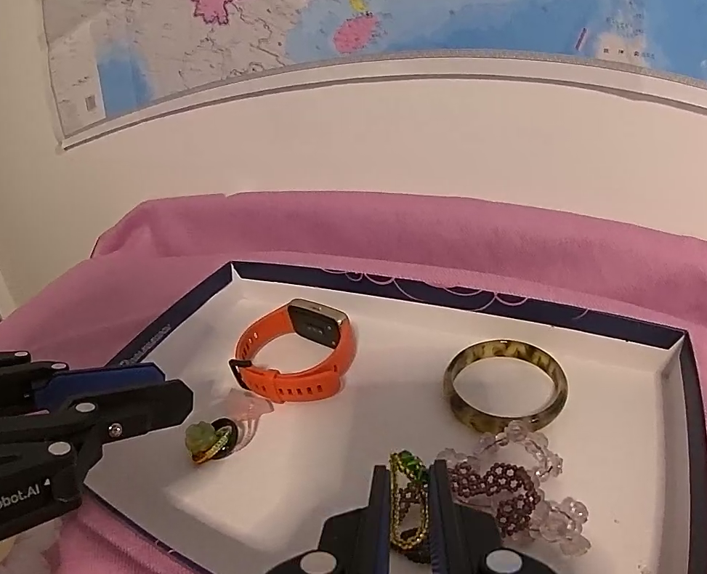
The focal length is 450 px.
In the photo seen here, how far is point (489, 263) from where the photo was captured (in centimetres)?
31.2

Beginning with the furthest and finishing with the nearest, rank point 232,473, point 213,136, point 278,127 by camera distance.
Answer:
point 213,136, point 278,127, point 232,473

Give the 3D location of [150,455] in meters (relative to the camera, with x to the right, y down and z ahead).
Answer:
(-0.110, 0.083, 0.205)

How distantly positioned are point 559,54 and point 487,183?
0.369 feet

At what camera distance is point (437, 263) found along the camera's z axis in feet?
1.09

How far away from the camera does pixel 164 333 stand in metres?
0.27

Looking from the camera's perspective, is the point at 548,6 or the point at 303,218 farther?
the point at 303,218

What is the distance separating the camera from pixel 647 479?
148 mm

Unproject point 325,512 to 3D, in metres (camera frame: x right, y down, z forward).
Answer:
(-0.013, 0.091, 0.165)

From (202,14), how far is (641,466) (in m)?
0.48

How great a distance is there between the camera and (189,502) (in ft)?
0.58

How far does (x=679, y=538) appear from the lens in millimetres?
113

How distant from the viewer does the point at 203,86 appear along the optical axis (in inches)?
15.40

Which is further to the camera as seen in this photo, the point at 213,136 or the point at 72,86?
the point at 72,86

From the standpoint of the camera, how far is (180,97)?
0.41 m

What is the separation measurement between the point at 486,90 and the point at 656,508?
0.899 ft

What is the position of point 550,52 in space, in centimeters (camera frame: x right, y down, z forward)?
(12.2, -16.2, 24.6)

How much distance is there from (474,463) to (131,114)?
0.51 metres

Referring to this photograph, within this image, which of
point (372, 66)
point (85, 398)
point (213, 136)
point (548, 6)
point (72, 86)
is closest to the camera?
point (85, 398)

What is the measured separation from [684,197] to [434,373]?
8.48 inches

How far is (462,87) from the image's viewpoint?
289 mm

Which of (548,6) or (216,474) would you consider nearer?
(216,474)

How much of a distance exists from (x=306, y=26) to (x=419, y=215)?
183 millimetres
